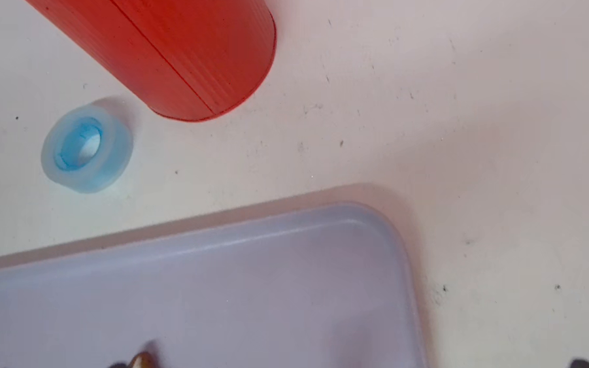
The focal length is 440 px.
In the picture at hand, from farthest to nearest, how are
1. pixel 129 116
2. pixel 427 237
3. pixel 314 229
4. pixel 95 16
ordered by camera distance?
1. pixel 129 116
2. pixel 314 229
3. pixel 427 237
4. pixel 95 16

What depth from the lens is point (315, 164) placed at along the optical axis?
274mm

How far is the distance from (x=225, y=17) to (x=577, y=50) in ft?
0.713

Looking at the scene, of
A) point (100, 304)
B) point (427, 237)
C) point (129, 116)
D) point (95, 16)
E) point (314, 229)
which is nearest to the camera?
point (95, 16)

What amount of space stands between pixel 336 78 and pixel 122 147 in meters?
0.149

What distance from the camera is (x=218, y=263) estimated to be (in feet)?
0.892

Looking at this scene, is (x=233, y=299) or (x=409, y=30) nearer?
(x=233, y=299)

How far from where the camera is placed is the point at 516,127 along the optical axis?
24.5 cm

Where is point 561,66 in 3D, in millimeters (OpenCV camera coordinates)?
(167, -68, 249)

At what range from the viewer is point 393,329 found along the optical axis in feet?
0.761

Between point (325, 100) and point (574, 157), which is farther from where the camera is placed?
point (325, 100)

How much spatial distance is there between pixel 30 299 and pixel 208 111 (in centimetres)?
14.9

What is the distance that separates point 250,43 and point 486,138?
0.157m

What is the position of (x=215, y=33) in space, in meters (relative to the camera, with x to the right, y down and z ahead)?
(-0.043, -0.080, 0.251)

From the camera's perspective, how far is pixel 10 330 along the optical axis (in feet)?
0.972

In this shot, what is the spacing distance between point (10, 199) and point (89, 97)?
0.267 feet

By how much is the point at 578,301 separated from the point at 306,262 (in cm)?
14.4

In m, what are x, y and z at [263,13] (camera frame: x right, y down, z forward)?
(-0.020, -0.107, 0.290)

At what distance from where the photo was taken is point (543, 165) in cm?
23.4

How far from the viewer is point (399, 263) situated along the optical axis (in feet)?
0.788

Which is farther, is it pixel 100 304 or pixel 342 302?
pixel 100 304

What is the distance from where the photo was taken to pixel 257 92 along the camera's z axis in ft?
0.997

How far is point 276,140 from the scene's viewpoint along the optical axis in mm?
288
